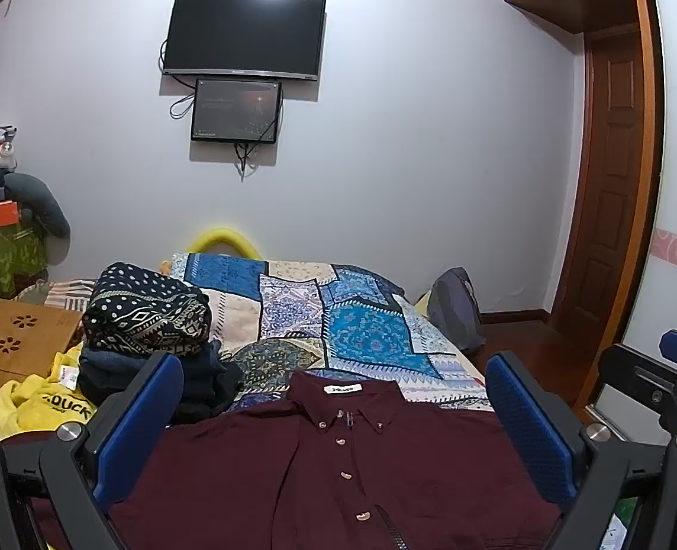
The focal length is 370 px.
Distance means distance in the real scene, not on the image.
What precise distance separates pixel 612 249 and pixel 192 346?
212.0cm

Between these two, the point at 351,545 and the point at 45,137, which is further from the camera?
the point at 45,137

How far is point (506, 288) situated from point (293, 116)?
5.314ft

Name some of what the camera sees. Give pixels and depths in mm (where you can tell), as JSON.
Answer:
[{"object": "wooden lap table", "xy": [1, 349]}, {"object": "patchwork bedspread", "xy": [361, 325], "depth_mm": 860}, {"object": "dark maroon button-up jacket", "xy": [333, 485], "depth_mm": 340}, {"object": "yellow garment", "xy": [38, 402]}]

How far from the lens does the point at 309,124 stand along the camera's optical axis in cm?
155.6

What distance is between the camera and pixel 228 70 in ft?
4.36

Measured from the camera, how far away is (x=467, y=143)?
5.765 ft

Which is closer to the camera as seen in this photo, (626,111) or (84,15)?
(84,15)

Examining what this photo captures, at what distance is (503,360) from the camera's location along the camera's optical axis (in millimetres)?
103

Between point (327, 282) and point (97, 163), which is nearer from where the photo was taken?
point (327, 282)

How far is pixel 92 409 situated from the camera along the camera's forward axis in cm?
45.3

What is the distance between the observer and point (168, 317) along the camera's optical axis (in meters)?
0.52

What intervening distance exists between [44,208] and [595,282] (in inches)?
115.38

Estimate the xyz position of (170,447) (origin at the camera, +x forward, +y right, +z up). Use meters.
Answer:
(0.422, -0.230, -0.241)

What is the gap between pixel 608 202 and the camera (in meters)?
1.65

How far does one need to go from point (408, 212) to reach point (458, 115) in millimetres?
587

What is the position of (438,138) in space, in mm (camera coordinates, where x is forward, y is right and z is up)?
(1711, 515, 692)

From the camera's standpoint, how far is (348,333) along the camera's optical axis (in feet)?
2.72
